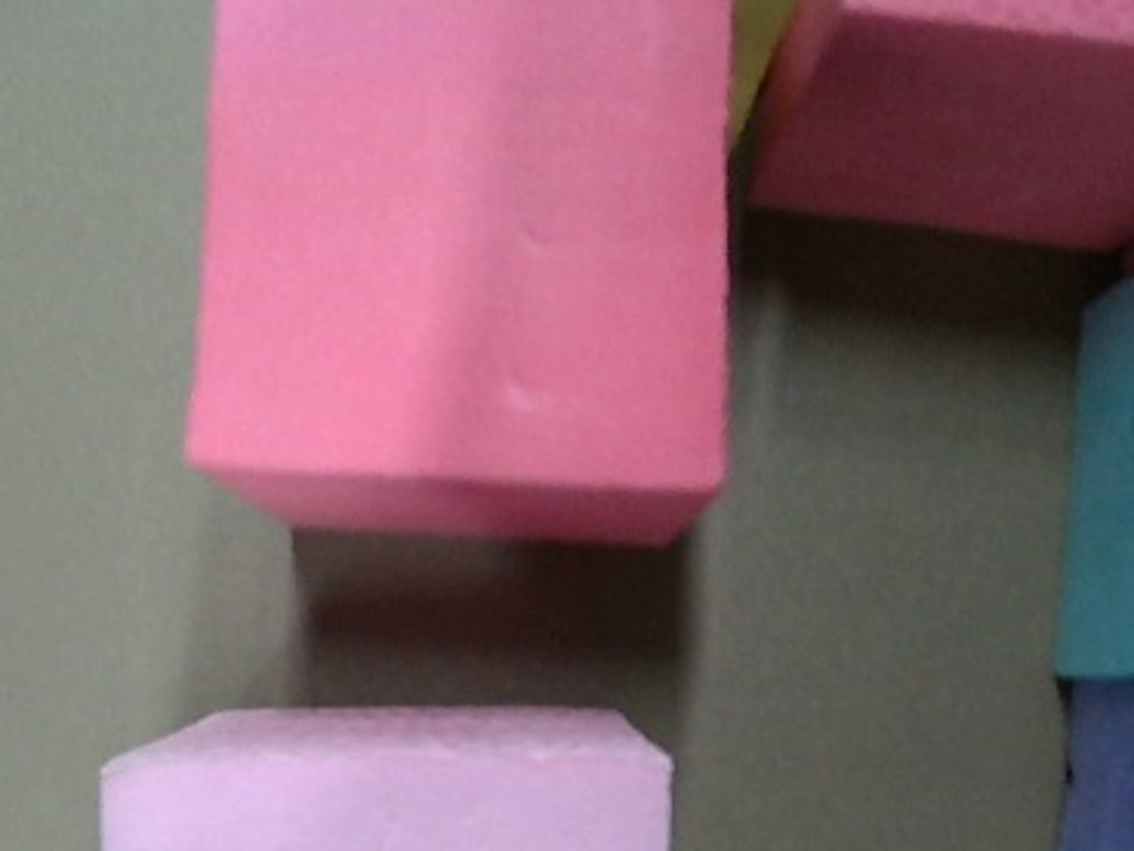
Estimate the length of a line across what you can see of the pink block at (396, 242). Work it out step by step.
Physical size ≈ 5.7 cm
Opposite edges: (208, 236), (725, 255)
Size in pixels = sqrt((725 - 208)^2 + (255 - 236)^2) = 517 px
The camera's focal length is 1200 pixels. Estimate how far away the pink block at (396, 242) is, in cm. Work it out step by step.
Depth = focal length * physical size / size in pixels = 1200 * 5.7 / 517 = 13.2 cm
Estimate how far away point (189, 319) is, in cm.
19.0
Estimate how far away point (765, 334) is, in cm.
18.7
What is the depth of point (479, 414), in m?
0.129
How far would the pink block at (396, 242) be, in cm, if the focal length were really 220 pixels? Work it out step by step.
Depth = focal length * physical size / size in pixels = 220 * 5.7 / 517 = 2.4 cm
